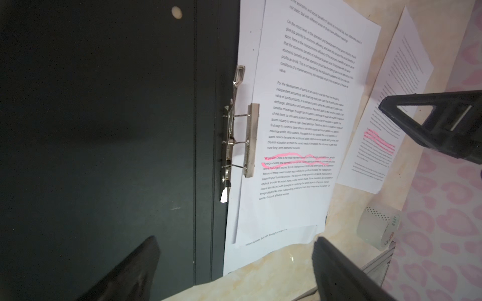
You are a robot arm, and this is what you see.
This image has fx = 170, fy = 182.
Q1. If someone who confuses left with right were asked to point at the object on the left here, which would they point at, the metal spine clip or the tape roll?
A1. the tape roll

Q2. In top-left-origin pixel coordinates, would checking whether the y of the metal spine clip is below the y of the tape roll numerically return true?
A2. yes

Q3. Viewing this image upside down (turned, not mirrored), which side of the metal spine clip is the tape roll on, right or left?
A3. left

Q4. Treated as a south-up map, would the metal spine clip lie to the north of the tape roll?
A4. no

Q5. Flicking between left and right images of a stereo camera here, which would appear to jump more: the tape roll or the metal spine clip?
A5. the metal spine clip

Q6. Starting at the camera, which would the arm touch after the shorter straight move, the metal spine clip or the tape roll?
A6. the metal spine clip

